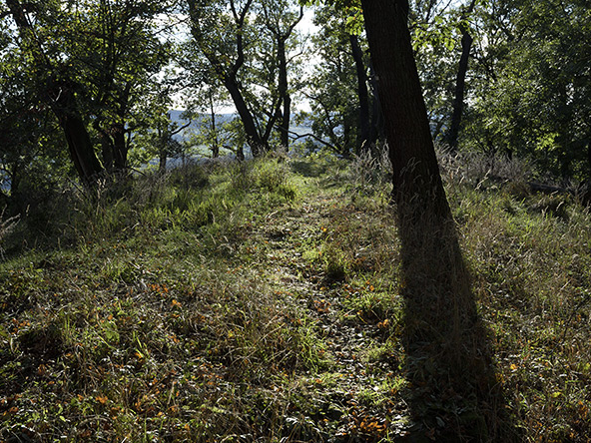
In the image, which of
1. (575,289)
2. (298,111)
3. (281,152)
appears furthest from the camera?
(298,111)

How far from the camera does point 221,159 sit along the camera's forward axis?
39.7 ft

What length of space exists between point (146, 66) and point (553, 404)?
387 inches

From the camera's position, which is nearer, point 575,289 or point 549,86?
point 575,289

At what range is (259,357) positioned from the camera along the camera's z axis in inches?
117

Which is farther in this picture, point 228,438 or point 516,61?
point 516,61

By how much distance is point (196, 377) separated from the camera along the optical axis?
9.05ft

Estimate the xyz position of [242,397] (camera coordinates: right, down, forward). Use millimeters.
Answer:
(-354, 1172, 2567)

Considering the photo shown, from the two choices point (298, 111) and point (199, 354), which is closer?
point (199, 354)

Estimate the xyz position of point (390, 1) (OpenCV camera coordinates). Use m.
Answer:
(1.25, -2.89, 5.01)

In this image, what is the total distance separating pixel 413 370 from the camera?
113 inches

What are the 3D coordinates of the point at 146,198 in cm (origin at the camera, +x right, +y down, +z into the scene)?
(-245, -39, 639)

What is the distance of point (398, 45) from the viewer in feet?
16.5

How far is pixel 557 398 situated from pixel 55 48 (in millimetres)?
9559

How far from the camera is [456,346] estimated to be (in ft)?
9.51

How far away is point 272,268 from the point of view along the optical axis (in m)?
4.61

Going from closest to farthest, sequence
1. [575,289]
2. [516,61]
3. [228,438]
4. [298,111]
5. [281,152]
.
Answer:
[228,438] < [575,289] < [281,152] < [516,61] < [298,111]

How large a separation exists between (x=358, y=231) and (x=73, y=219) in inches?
161

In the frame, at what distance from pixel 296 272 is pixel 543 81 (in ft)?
38.6

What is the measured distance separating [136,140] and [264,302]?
22544mm

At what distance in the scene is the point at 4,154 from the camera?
22.8ft

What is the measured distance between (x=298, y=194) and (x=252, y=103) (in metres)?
14.3

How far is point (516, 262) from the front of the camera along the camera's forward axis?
4472mm
